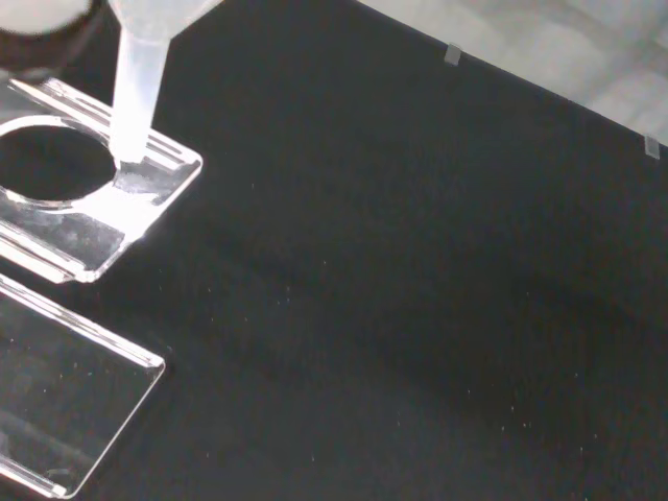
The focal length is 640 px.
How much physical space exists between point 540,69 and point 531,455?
771 millimetres

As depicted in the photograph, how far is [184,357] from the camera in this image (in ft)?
1.340

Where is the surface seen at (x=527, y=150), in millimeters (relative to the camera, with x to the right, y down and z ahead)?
(205, -109, 688)

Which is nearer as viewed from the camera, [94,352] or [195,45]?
[94,352]

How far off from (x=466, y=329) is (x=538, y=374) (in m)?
0.064

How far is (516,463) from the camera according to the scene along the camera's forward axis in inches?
17.15

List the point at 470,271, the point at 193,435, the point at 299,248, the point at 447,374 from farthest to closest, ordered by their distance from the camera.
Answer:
the point at 470,271 → the point at 299,248 → the point at 447,374 → the point at 193,435

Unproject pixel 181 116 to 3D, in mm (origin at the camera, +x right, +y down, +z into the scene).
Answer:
(-134, -117, 551)

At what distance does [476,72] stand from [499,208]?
23.0cm

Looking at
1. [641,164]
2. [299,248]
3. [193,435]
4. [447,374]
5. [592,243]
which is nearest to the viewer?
[193,435]

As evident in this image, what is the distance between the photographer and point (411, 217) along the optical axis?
56.2cm

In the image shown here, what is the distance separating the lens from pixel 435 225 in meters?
0.565

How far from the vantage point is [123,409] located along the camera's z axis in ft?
1.229

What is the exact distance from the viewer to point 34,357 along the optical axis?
1.239 ft

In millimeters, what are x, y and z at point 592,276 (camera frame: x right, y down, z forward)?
(234, 22, 589)

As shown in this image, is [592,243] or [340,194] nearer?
[340,194]

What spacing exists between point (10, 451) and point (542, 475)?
0.329m

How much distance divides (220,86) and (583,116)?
1.459 ft

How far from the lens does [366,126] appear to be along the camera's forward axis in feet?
2.055

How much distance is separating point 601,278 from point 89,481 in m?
0.460

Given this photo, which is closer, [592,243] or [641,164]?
[592,243]

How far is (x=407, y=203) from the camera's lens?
1.880 feet

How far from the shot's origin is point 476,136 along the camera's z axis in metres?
0.677
